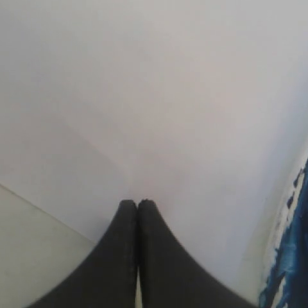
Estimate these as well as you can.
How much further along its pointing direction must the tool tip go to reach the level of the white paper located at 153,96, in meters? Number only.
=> 0.039
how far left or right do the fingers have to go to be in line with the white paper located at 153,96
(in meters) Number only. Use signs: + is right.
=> +0.008
